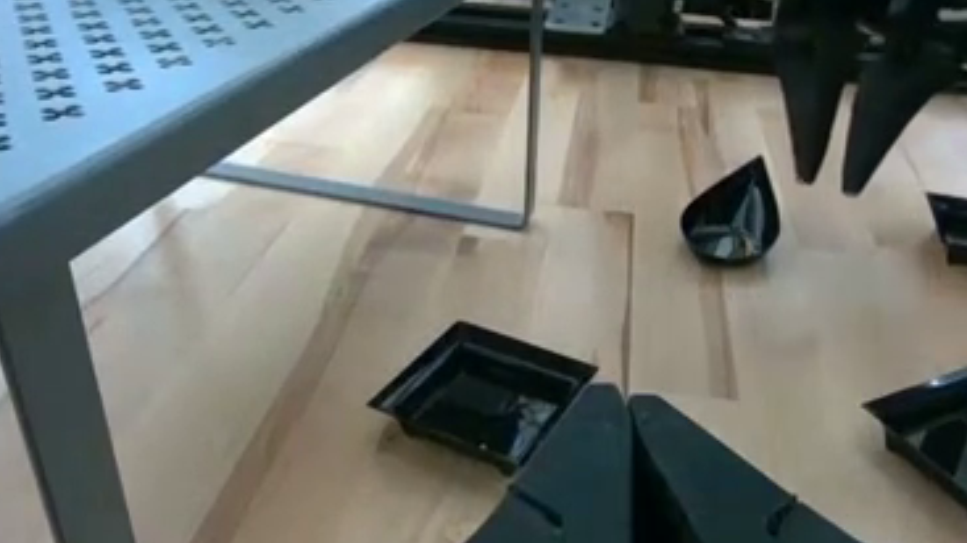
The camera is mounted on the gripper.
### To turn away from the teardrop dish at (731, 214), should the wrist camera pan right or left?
Left

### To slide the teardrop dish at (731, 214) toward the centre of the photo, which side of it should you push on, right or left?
Right

